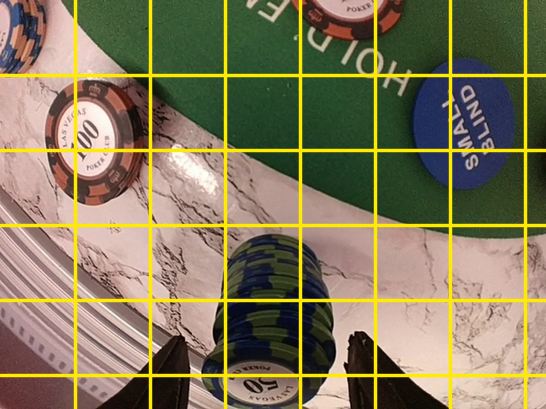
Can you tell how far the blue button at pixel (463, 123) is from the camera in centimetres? 8.7
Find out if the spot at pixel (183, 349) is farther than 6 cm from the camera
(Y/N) Y
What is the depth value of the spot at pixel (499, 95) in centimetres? 8.1
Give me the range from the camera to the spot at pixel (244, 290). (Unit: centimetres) 8.6
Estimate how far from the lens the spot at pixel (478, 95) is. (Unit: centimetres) 8.2
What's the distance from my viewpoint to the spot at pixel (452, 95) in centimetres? 8.4
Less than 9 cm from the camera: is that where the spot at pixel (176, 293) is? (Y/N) N
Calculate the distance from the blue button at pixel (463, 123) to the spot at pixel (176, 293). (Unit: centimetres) 13.8
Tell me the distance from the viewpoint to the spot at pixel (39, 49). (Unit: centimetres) 8.9
